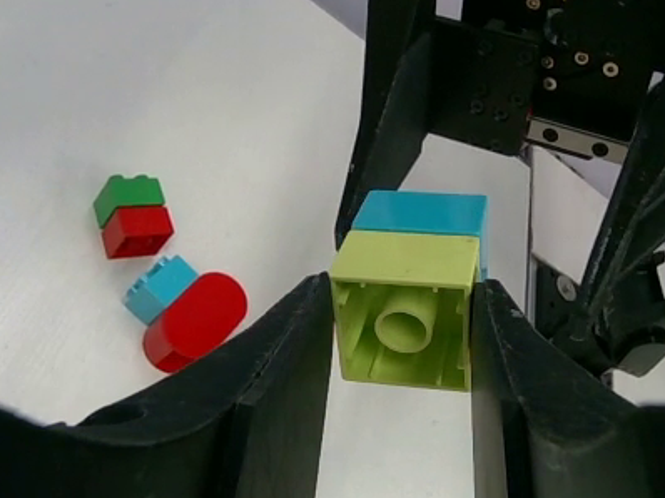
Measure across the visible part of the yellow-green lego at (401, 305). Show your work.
Real size ≈ 3.5 cm
Edges: (395, 383), (407, 235)
Apparent size = sqrt((407 - 395)^2 + (383 - 235)^2) = 148 px
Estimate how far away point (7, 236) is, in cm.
37.1
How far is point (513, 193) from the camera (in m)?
0.742
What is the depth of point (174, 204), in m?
0.452
